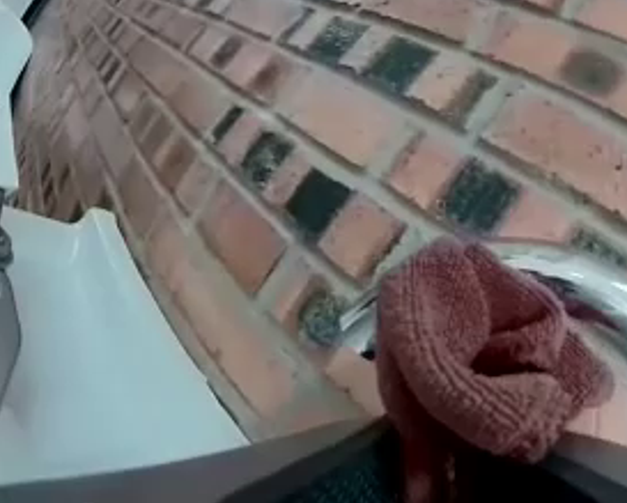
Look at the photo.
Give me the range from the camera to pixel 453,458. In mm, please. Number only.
82
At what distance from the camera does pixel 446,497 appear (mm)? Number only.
84
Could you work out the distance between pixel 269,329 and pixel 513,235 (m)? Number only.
0.180
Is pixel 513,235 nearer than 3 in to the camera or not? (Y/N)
N.
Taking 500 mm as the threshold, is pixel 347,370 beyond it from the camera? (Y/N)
N.
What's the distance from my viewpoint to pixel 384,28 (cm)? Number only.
26.4
